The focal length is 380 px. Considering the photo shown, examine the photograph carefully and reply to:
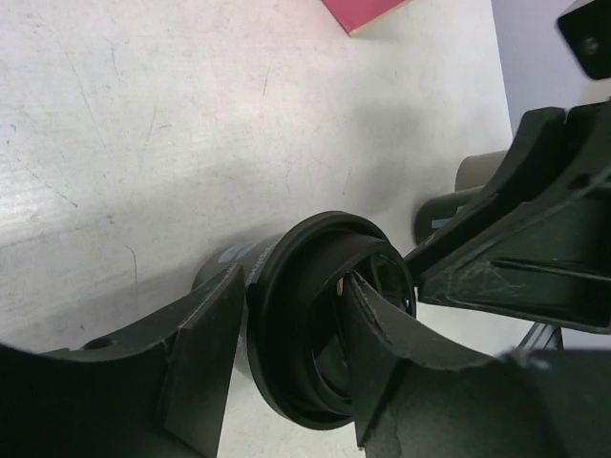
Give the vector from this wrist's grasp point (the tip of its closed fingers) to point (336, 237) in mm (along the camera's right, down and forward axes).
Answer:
(18, -16, 4)

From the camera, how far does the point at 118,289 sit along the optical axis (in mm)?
189

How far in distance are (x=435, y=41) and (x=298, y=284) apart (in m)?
0.388

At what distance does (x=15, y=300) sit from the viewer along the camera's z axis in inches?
6.34

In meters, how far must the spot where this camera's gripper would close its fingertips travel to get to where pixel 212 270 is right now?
0.074

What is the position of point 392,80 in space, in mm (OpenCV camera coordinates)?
(84, -144, 353)

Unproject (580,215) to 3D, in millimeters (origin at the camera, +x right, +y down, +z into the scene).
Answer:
(123, -8, 164)

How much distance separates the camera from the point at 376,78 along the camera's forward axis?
33.7cm

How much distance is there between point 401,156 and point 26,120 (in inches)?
11.45

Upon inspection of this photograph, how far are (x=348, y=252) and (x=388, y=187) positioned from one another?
0.214 metres

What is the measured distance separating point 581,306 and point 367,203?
179 mm

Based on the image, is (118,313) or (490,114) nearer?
(118,313)

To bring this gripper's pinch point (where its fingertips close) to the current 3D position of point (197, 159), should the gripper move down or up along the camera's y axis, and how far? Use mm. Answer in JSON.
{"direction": "up", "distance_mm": 60}

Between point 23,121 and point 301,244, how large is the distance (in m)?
0.136

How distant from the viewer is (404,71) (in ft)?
1.205

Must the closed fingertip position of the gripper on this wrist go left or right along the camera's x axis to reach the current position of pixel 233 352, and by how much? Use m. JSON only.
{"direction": "left", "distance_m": 0.020}

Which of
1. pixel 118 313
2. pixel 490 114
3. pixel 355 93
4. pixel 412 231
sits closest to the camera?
pixel 118 313

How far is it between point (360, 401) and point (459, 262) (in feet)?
0.302

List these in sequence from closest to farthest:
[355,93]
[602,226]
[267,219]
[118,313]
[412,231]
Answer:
[602,226] → [118,313] → [267,219] → [355,93] → [412,231]

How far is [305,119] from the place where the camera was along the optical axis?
0.277m

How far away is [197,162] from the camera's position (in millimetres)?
220

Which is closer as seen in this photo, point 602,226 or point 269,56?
point 602,226

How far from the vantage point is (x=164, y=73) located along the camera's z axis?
20.8cm

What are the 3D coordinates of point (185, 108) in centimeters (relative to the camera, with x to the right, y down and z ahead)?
(-6.8, -7.2, 21.6)

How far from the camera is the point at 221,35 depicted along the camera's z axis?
23.3cm

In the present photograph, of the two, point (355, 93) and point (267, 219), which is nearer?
point (267, 219)

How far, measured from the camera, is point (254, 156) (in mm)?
246
